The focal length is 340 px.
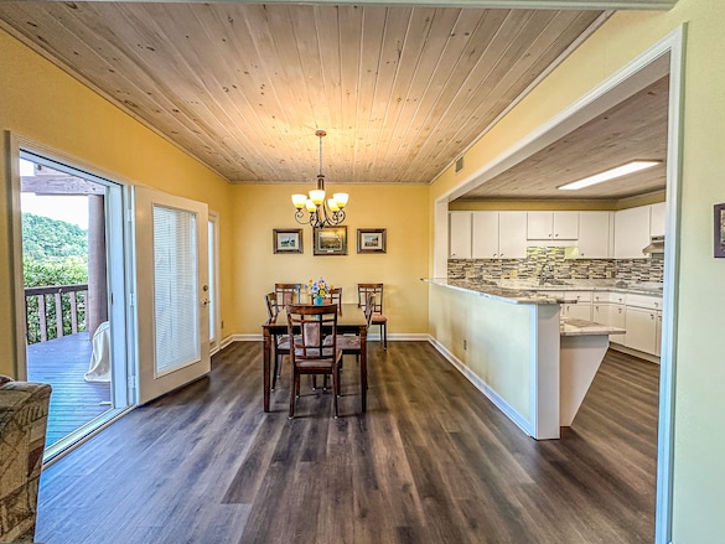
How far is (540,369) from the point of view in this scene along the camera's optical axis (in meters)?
2.57

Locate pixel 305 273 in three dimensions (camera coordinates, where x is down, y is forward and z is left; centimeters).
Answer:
(2, 569, 97)

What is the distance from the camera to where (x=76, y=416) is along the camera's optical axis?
2.79 meters

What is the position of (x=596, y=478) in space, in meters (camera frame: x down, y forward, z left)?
(1.26, 2.10, -1.42)

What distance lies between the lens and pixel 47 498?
1.81 m

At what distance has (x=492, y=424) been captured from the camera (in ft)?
9.15

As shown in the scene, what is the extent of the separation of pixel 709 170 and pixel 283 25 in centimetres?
207

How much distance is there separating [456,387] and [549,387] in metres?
1.16

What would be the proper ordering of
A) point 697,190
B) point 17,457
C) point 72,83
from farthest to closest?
point 72,83, point 697,190, point 17,457

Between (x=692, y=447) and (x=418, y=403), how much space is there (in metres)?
1.99

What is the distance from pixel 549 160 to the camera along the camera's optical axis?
3.79 meters

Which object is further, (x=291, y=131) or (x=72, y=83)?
(x=291, y=131)

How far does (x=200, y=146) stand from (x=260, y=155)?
68 centimetres

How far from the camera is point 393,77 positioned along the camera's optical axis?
95.0 inches

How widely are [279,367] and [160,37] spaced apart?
318 cm

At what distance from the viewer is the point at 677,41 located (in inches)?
57.0

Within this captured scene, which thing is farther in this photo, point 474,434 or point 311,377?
point 311,377

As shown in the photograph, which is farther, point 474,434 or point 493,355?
point 493,355

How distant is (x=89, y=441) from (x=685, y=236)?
149 inches

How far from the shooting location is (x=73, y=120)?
2.32m

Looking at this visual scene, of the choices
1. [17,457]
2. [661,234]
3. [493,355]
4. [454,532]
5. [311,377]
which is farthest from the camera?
[661,234]

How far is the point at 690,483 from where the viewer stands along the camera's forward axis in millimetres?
1430

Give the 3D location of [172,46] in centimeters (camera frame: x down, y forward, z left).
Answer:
(-134, 200, 114)
